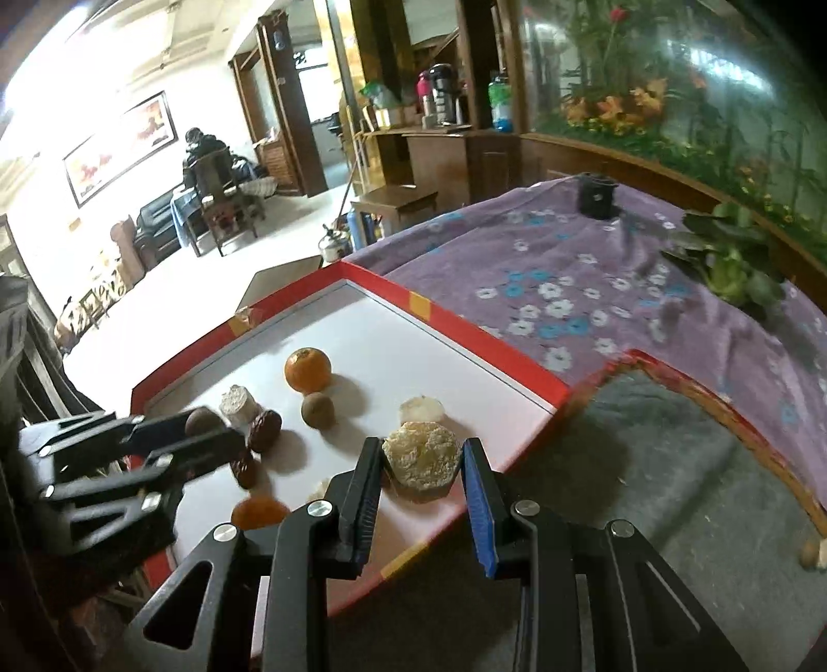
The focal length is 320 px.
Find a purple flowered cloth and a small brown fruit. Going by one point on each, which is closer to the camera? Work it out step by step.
Purple flowered cloth: pixel (569, 288), depth ≈ 28.0 cm
Small brown fruit: pixel (317, 407), depth ≈ 18.4 cm
Depths: 18.4 < 28.0
Closer to the camera: small brown fruit
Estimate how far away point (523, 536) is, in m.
0.070
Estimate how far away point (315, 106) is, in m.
2.924
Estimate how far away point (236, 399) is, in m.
0.196
